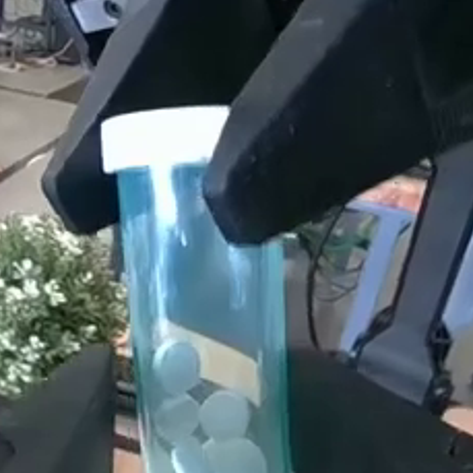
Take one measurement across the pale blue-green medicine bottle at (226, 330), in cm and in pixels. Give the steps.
True size ≈ 2.4 cm
Opposite edges: (132, 342), (286, 324)
Apparent size = √((286 − 132)² + (342 − 324)²) = 155 px
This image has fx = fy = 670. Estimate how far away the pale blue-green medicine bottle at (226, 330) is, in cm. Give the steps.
Distance = focal length × true size ÷ apparent size = 670 × 2.4 ÷ 155 = 10.4 cm
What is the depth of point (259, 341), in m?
0.101
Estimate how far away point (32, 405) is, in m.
0.080
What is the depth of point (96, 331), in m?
0.540
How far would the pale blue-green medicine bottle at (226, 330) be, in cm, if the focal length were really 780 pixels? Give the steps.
Distance = focal length × true size ÷ apparent size = 780 × 2.4 ÷ 155 = 12.1 cm
